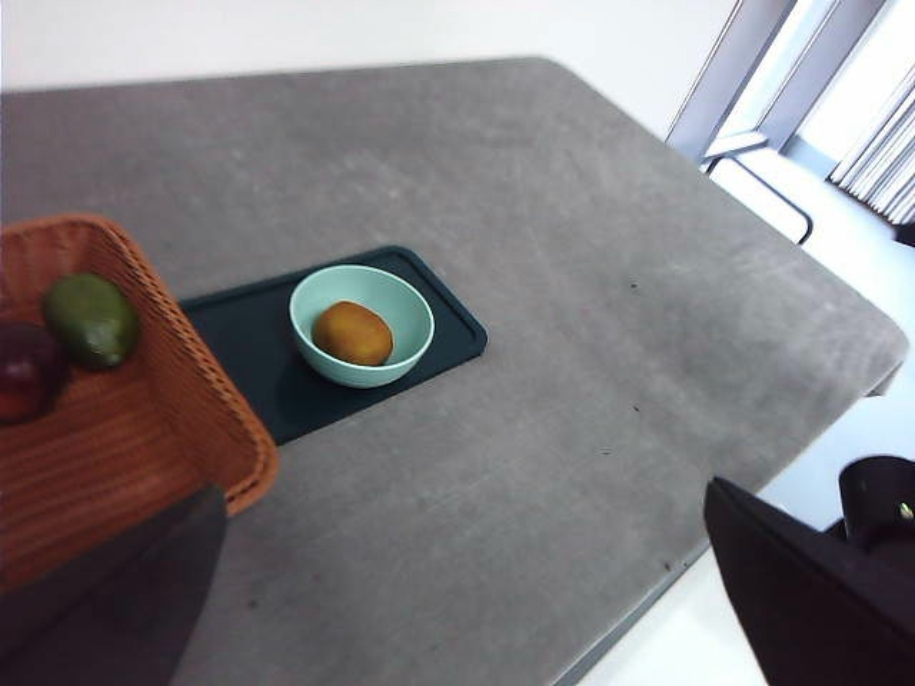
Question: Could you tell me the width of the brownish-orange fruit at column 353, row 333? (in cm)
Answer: 6.9 cm

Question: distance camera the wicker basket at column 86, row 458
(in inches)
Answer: 17.4 in

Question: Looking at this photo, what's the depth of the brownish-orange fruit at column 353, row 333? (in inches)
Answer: 21.2 in

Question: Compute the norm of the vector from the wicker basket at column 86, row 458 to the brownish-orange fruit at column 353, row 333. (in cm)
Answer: 20.9 cm

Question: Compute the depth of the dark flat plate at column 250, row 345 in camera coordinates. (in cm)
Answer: 55.8 cm

